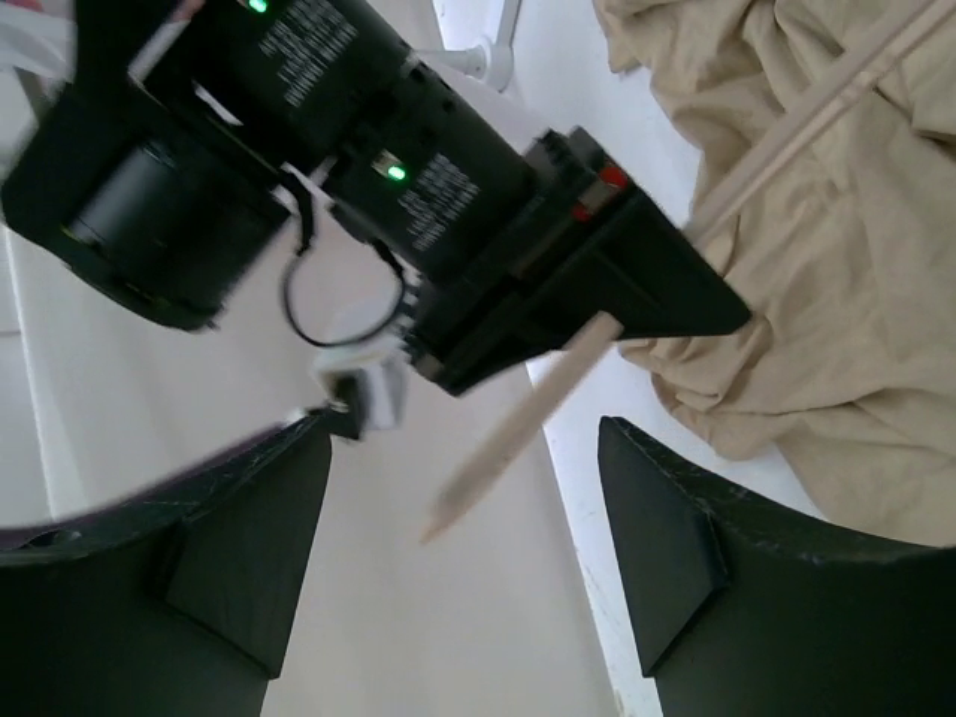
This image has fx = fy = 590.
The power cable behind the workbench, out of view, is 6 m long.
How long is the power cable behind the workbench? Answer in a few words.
6 m long
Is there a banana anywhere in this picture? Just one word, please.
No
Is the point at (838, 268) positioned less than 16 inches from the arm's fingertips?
yes
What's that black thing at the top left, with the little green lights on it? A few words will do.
Another robot arm
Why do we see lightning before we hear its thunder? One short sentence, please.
Light travels much faster than sound.
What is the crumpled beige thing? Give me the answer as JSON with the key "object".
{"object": "piece of cloth"}
